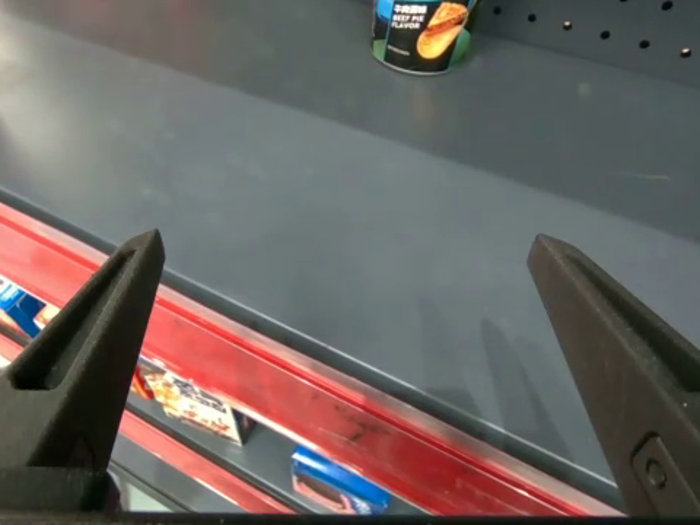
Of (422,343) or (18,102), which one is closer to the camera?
(422,343)

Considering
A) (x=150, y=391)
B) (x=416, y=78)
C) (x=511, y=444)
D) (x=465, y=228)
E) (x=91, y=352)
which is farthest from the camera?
(x=150, y=391)

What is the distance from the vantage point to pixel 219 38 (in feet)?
1.102

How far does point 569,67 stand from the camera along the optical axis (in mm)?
356

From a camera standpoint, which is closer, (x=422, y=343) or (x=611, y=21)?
(x=422, y=343)

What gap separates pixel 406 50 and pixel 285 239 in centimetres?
17.1

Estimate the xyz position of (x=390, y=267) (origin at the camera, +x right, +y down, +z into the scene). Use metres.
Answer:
(0.019, 0.002, 0.235)

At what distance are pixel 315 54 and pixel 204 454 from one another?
459 mm

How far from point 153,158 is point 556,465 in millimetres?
246

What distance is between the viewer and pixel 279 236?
0.238m

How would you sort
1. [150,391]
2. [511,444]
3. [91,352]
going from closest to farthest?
1. [91,352]
2. [511,444]
3. [150,391]

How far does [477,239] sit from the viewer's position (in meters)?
0.254

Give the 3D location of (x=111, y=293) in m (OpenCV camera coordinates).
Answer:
(-0.049, 0.006, 0.094)

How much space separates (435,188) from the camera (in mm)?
274

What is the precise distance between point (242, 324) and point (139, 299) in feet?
0.345

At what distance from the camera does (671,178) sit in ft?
0.976

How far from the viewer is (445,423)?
0.190 m

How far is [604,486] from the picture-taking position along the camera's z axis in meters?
0.186

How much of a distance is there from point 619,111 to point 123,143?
0.321 metres

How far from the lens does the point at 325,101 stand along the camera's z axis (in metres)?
0.310

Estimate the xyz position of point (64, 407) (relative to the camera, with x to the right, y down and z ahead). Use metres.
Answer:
(-0.044, 0.022, 0.070)

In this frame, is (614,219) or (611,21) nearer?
(614,219)
